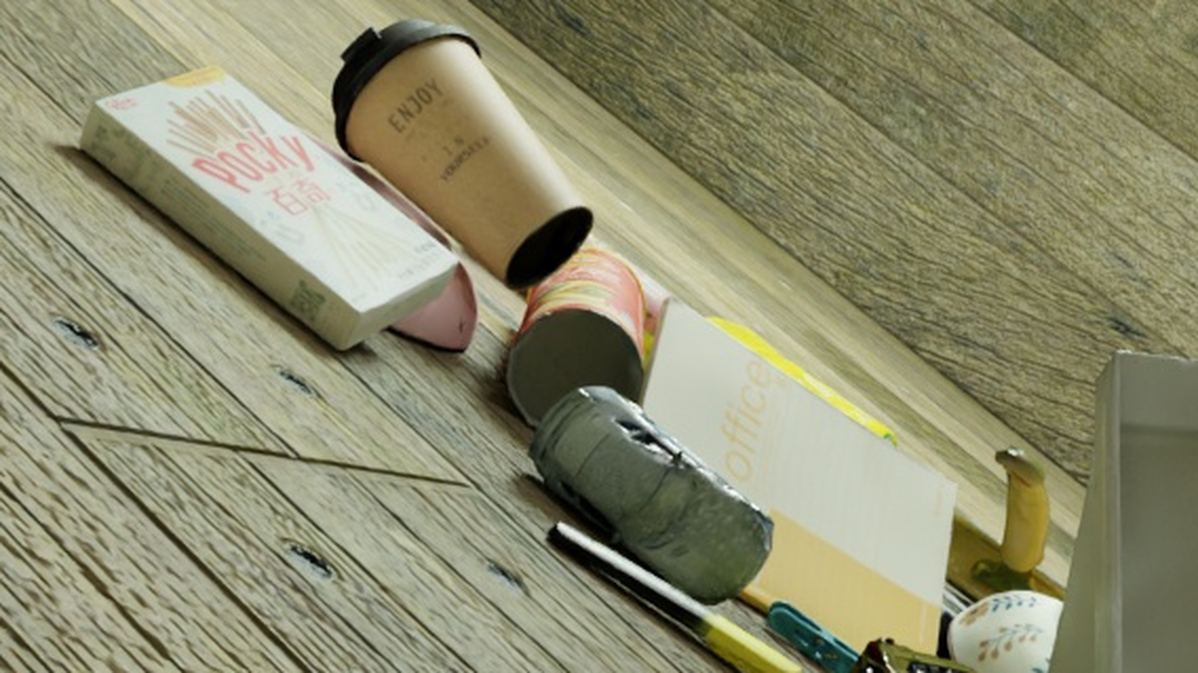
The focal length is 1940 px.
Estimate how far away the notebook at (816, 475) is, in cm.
99.3
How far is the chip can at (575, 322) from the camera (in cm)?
106.6
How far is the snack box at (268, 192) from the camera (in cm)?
89.0
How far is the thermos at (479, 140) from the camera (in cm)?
102.5
